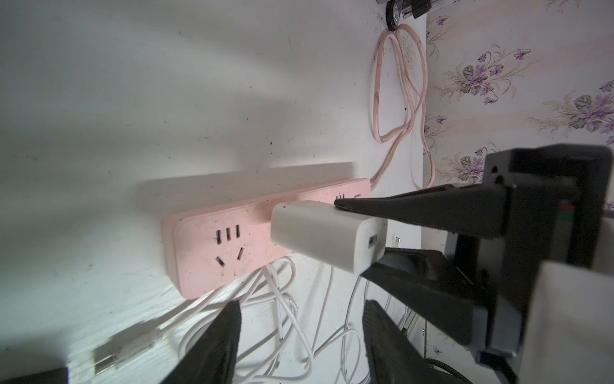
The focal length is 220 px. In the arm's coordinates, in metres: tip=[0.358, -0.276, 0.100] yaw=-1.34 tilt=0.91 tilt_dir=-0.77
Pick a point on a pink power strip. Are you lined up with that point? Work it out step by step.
Pink power strip: pixel (216, 240)
Going straight down, the gripper lands at: (231, 272)
Offset right in the image ~ -0.010 m
Offset up in the image ~ 0.022 m
Image right, in the arm's axes = (cos(yaw), sin(yaw)) = (cos(-1.34), sin(-1.34)) = (0.229, -0.973)
Image up, in the arm's axes = (-sin(yaw), cos(yaw)) = (0.973, 0.229)
Move = offset right * image right + offset up * image up = -0.010 * (0.229, -0.973) + 0.022 * (0.973, 0.229) = (0.019, 0.015) m
Target = tip + move = (0.358, -0.276) + (0.019, 0.015) = (0.377, -0.261) m
Length of the move = sqrt(0.019**2 + 0.015**2) = 0.024 m
Lined up (within 0.02 m)? 0.024 >= 0.02, so no
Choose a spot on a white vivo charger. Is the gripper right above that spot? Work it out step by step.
White vivo charger: pixel (340, 237)
Going straight down, the gripper lands at: (231, 272)
Offset right in the image ~ 0.022 m
Offset up in the image ~ 0.028 m
Image right, in the arm's axes = (cos(yaw), sin(yaw)) = (cos(-1.34), sin(-1.34)) = (0.229, -0.973)
Image up, in the arm's axes = (-sin(yaw), cos(yaw)) = (0.973, 0.229)
Move = offset right * image right + offset up * image up = 0.022 * (0.229, -0.973) + 0.028 * (0.973, 0.229) = (0.032, -0.015) m
Target = tip + move = (0.358, -0.276) + (0.032, -0.015) = (0.390, -0.291) m
Length of the move = sqrt(0.032**2 + (-0.015)**2) = 0.035 m
Lined up (within 0.02 m)? 0.035 >= 0.02, so no
